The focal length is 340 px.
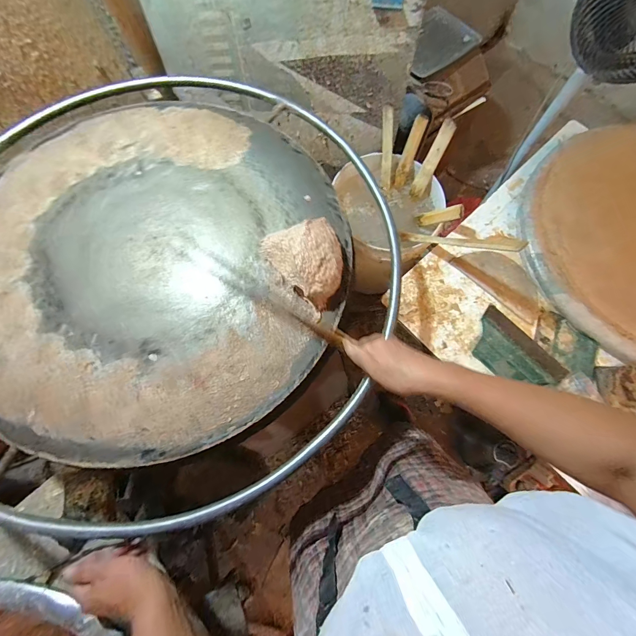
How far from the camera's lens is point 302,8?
2.307 ft

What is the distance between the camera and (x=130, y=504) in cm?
91.8

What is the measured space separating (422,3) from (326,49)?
222 mm

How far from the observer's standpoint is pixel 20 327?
0.528 metres

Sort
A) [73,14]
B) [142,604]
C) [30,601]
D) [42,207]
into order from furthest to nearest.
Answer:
[73,14]
[42,207]
[30,601]
[142,604]

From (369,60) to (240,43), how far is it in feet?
0.995

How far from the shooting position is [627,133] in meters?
0.717

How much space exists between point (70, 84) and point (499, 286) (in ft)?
3.518

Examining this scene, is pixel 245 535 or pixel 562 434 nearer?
pixel 562 434

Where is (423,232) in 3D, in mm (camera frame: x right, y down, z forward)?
(271, -219, 831)

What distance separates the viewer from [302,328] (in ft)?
1.727

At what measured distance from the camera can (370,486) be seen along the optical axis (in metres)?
0.726

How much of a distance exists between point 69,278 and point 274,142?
0.416m

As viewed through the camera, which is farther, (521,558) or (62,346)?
(62,346)

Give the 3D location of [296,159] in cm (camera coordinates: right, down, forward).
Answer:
(-3.8, -30.2, 62.7)

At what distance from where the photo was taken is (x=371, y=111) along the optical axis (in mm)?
898

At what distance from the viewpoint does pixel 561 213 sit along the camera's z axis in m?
0.712

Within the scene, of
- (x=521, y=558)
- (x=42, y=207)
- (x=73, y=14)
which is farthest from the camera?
(x=73, y=14)

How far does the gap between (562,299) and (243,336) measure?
0.676m

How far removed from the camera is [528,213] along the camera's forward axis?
2.495 ft

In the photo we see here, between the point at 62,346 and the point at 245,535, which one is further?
the point at 245,535

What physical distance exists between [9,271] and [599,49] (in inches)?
48.32

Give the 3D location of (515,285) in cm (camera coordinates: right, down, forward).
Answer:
(45.6, -7.7, 74.3)
